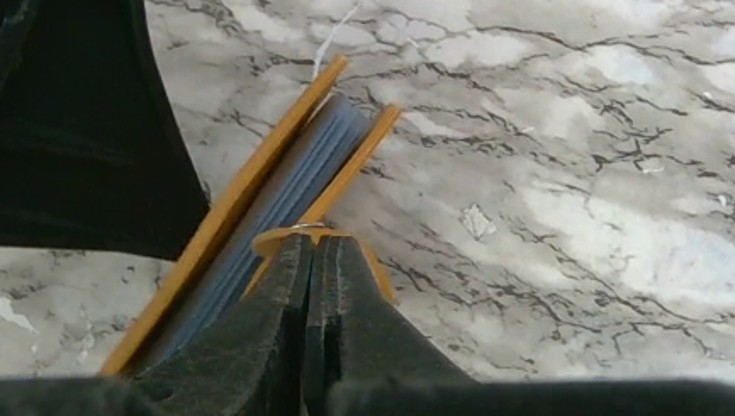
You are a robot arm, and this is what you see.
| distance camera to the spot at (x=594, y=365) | 21 cm |
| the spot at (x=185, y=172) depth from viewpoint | 19 cm |
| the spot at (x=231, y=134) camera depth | 26 cm |
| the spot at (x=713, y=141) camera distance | 23 cm |
